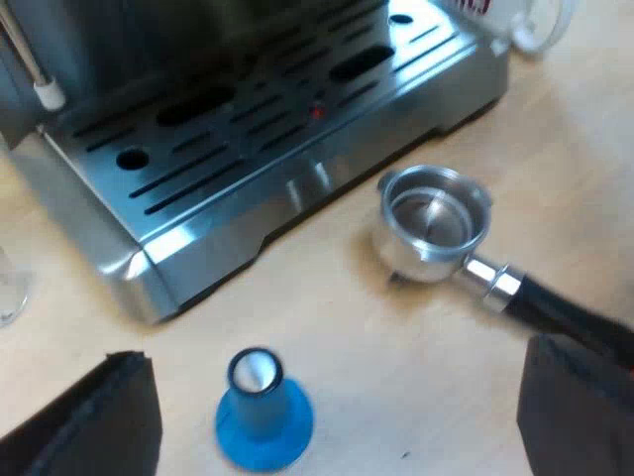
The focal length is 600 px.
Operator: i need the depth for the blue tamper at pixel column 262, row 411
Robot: approx. 10.4 inches
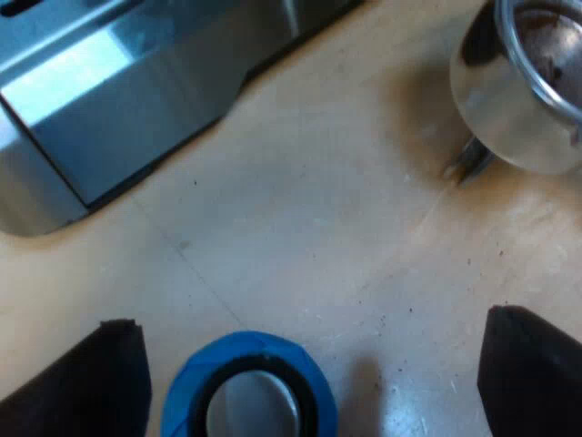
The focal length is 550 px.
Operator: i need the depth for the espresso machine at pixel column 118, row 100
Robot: approx. 6.0 inches
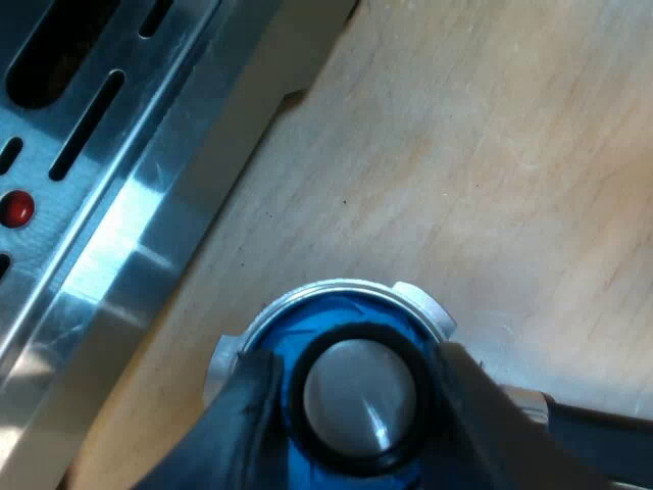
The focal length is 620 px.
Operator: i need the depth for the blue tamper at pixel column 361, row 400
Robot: approx. 3.8 inches
